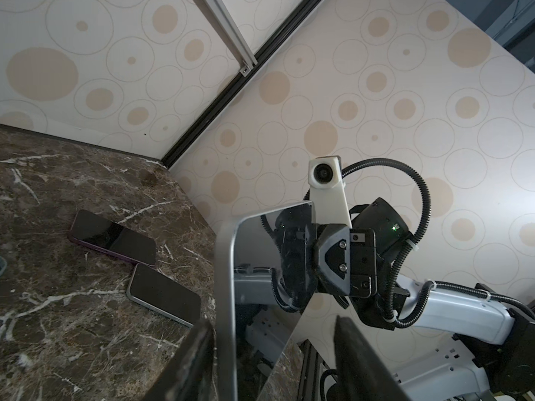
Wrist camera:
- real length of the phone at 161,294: 14.4 centimetres
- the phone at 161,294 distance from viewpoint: 43.7 centimetres
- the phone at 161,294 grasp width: 6.4 centimetres
